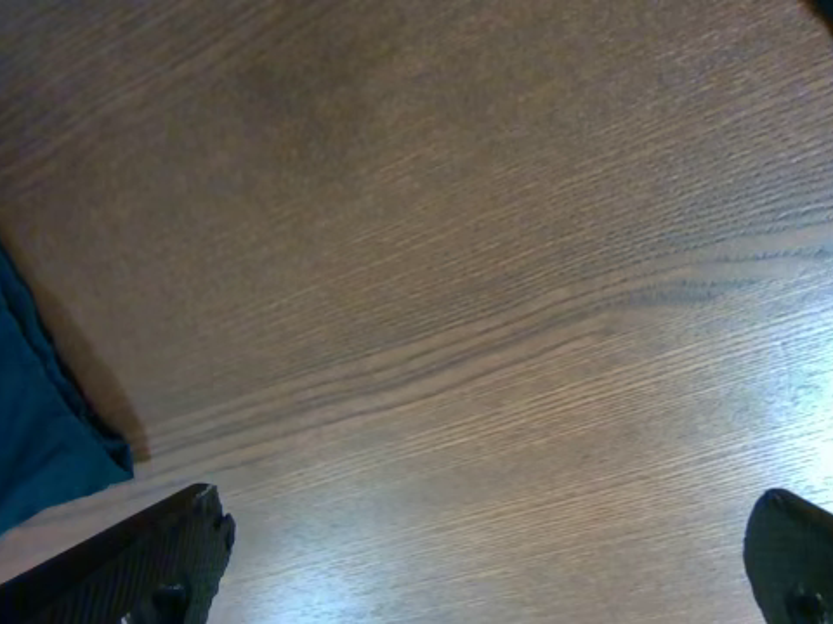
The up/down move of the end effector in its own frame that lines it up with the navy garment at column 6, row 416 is 11.5 centimeters down.
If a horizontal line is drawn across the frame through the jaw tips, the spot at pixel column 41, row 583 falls below it.
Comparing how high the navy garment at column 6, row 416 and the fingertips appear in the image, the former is higher.
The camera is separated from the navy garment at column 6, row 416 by 31.6 centimeters.
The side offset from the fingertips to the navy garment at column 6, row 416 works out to 27.4 centimeters to the left.
